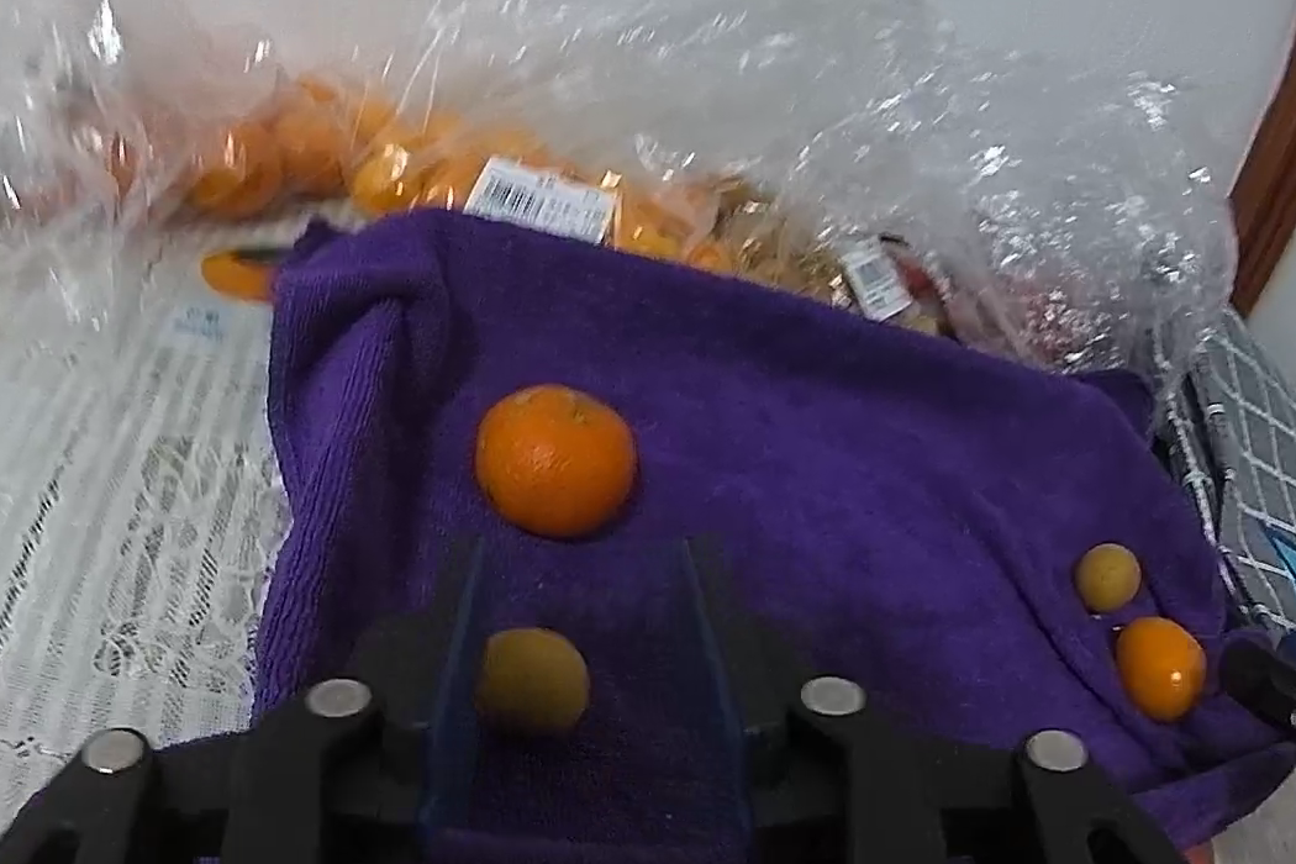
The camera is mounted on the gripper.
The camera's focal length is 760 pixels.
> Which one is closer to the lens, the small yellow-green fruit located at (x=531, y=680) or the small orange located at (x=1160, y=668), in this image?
Going with the small yellow-green fruit.
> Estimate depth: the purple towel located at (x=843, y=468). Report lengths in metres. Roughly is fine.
Looks like 0.26 m.
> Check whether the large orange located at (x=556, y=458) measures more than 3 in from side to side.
no
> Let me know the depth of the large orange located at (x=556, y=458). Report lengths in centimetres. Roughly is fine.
18 cm or so.
